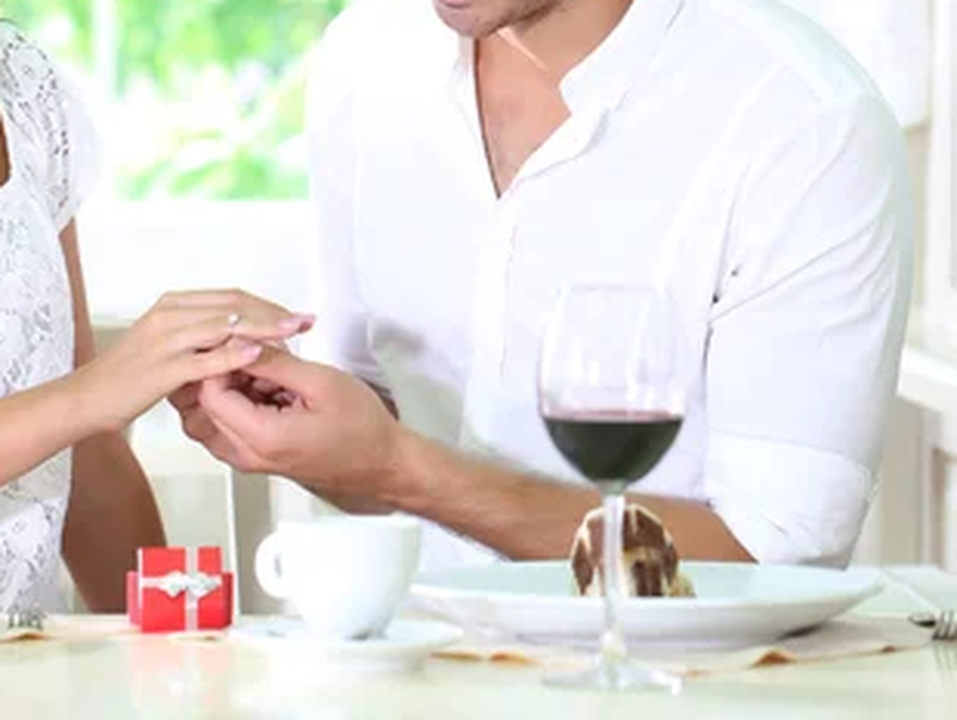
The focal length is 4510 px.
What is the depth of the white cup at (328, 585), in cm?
252.8
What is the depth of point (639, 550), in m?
2.60
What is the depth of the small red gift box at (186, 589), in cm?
264.9
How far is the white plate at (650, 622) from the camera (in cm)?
258.9
